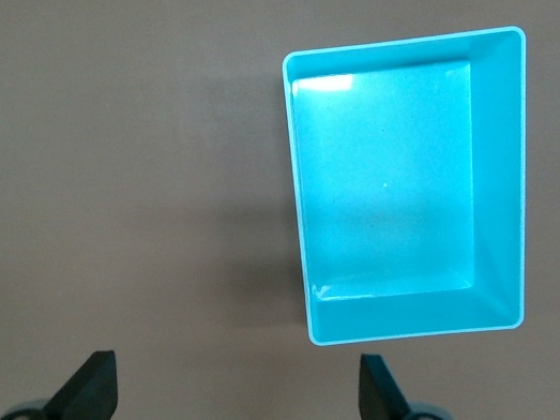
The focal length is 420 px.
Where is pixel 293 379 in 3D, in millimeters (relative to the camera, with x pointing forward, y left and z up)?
(582, -19, -240)

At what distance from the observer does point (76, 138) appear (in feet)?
1.728

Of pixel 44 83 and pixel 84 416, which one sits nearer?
pixel 84 416

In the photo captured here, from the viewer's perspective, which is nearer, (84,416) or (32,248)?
(84,416)

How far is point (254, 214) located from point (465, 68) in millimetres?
315

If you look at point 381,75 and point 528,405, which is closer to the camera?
point 381,75

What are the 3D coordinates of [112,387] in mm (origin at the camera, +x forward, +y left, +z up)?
(146, 60, -64)

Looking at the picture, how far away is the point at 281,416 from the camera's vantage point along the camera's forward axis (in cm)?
59.2

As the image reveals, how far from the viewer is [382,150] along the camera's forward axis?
1.733 feet

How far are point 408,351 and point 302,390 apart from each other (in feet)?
0.518

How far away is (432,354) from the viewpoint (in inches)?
22.60

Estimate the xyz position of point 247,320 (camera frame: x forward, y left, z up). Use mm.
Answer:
(568, 44, -153)

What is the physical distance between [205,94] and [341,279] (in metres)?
0.297

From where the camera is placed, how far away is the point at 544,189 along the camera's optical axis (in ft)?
1.751

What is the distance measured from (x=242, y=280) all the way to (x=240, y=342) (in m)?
0.091

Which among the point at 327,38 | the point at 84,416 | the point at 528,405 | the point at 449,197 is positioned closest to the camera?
the point at 84,416

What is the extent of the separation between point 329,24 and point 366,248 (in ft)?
0.932

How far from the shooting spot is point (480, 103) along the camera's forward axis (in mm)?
495

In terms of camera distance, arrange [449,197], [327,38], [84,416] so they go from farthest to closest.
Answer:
[449,197], [327,38], [84,416]

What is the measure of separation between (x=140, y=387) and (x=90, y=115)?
0.384 metres

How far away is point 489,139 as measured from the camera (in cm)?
48.5

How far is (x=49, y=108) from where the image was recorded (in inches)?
20.48

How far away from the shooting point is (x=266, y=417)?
23.34 inches
